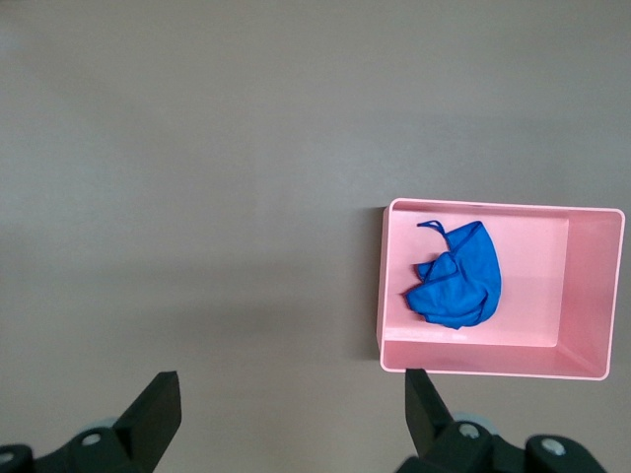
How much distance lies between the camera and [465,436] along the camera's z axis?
102 millimetres

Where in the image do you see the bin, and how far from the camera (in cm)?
(592, 286), 56.6 cm

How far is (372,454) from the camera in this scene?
0.652 metres

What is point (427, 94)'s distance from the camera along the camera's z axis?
0.607 metres

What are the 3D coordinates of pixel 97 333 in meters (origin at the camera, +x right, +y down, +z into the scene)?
(-0.372, 0.161, 0.639)

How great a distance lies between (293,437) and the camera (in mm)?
650

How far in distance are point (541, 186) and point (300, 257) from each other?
410 mm

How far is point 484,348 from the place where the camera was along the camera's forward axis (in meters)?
0.622

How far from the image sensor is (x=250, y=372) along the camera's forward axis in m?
0.642

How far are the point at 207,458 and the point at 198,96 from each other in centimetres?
61.2

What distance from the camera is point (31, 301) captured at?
63.5 centimetres

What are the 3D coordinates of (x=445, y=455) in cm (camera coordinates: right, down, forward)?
(3.2, 5.4, 9.4)

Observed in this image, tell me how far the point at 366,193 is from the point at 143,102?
0.388 meters

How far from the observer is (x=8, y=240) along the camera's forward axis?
0.628 metres

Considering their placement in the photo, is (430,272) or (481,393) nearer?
(430,272)

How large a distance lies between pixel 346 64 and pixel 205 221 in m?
0.338
